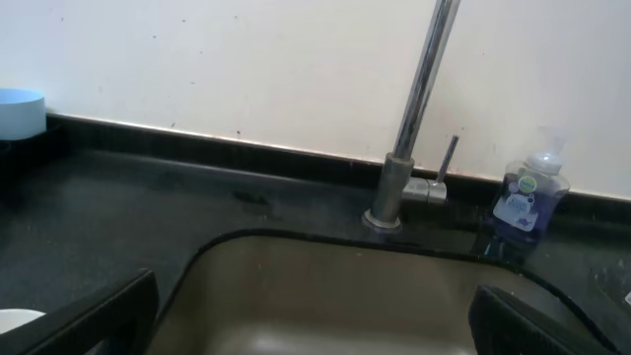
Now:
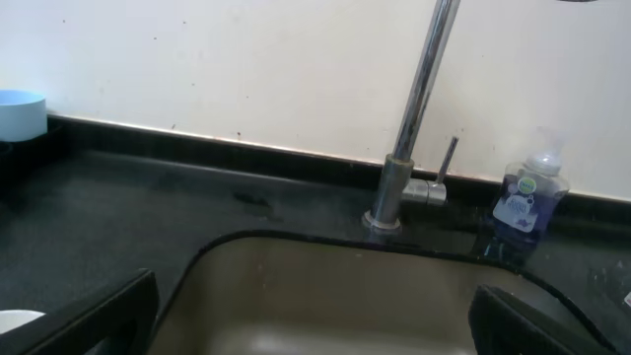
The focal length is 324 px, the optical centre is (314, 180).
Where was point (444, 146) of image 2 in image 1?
[444, 145]
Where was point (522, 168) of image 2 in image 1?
[522, 167]
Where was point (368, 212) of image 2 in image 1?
[368, 211]
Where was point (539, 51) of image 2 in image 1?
[540, 50]
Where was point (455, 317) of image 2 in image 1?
[455, 316]
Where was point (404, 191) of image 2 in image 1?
[404, 190]
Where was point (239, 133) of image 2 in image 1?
[238, 132]
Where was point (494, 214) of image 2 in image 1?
[494, 213]
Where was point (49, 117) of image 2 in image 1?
[48, 116]
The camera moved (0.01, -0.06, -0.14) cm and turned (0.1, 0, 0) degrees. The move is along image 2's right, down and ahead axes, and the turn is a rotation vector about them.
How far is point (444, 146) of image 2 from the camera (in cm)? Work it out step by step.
Match in image 1: (444, 145)
Lens distortion: small
Corrected for the turn = (444, 145) rotated by (-0.1, 0, 0) degrees = (444, 146)
Disparity in x = 444 - 444 = 0 px, too small to triangulate
Estimated depth ~ 49.6 cm
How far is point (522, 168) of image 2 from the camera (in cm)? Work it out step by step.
Match in image 1: (522, 167)
Lens distortion: small
Corrected for the turn = (522, 167) rotated by (-0.1, 0, 0) degrees = (522, 168)
Disparity in x = 522 - 522 = 0 px, too small to triangulate
Estimated depth ~ 45.2 cm
